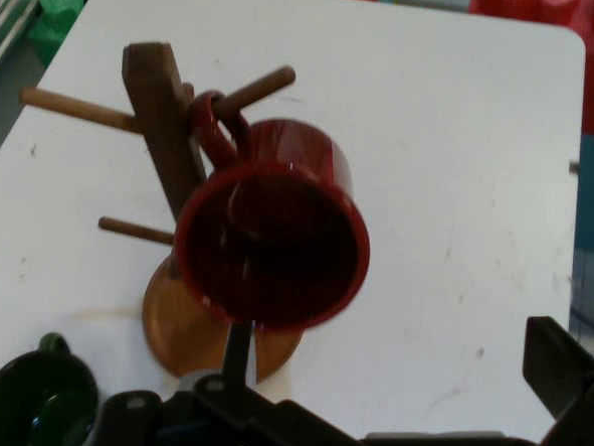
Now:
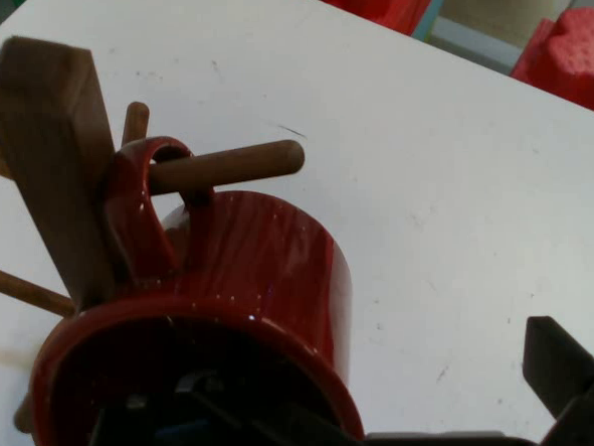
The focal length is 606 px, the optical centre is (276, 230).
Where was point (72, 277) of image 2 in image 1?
[176, 193]
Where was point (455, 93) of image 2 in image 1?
[416, 36]
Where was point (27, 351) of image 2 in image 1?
[134, 305]
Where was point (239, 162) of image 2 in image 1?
[260, 85]
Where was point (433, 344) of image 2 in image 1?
[439, 232]
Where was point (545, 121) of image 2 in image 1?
[495, 41]
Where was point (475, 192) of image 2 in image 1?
[449, 111]
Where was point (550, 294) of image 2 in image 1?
[524, 173]
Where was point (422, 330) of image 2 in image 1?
[428, 223]
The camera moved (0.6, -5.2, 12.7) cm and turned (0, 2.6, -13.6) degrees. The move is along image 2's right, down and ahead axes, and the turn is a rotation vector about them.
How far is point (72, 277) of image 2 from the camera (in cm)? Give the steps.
Match in image 1: (176, 193)
Lens distortion: small
Without the rotation = (176, 193) rotated by (0, -2.6, 13.6) degrees = (159, 167)
Shift in y = 167 - 277 = -110 px
Pixels from centre = 167 - 230 = -63 px
Depth = (focal length * move down - pixels from centre * move ahead) / shift = (606 * (-5.2) - (-63) * 12.7) / (-110) = (-3151.2 - (-800.1)) / (-110) = -2351.1 / (-110) = 21.4 cm
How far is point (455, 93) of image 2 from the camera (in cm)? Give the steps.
Match in image 1: (416, 36)
Lens distortion: small
Without the rotation = (416, 36) rotated by (0, -2.6, 13.6) degrees = (429, 73)
Shift in x = 429 - 455 = -26 px
Pixels from centre = 429 - 276 = 153 px
Depth = (focal length * move right - pixels from centre * move ahead) / shift = (606 * 0.6 - 153 * 12.7) / (-26) = (363.6 - 1943.1) / (-26) = -1579.5 / (-26) = 60.8 cm
